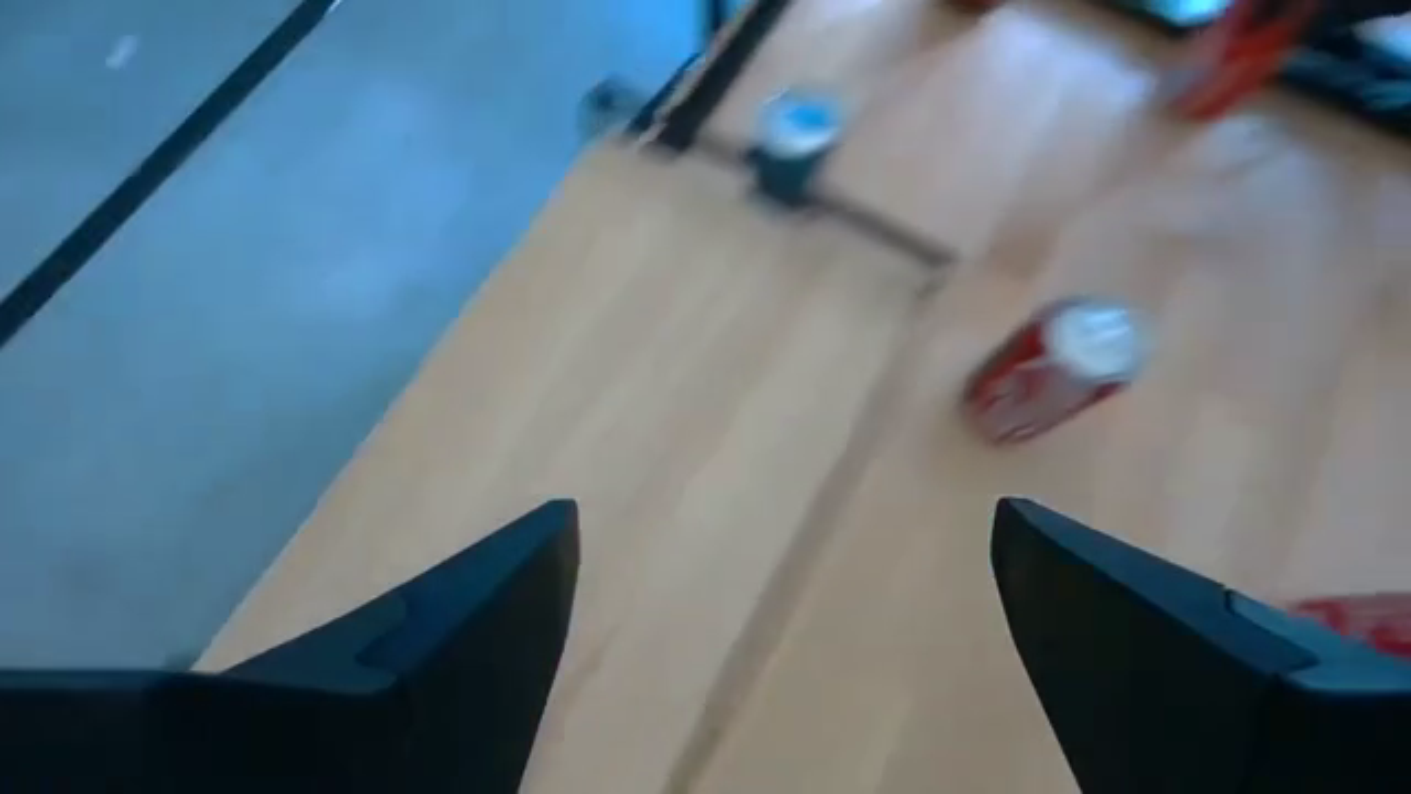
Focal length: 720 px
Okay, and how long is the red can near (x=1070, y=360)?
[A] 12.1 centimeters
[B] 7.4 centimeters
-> A
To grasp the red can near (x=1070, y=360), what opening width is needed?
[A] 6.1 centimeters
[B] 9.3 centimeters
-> A
